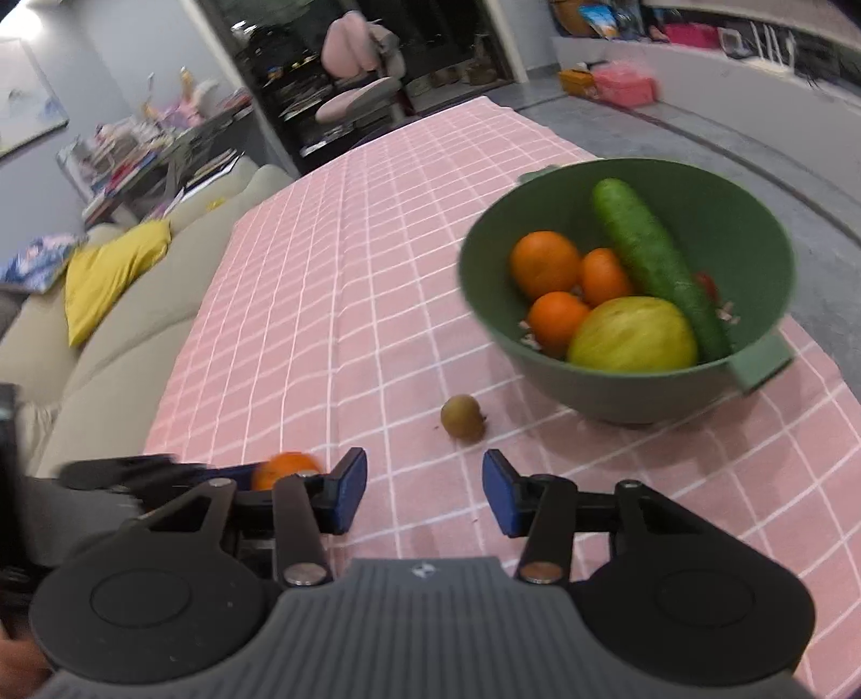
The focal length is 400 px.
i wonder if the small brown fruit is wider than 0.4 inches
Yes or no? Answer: yes
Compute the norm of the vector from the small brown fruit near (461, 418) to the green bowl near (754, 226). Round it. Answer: Around 9 inches.
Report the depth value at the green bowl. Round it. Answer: About 7 inches from the camera.
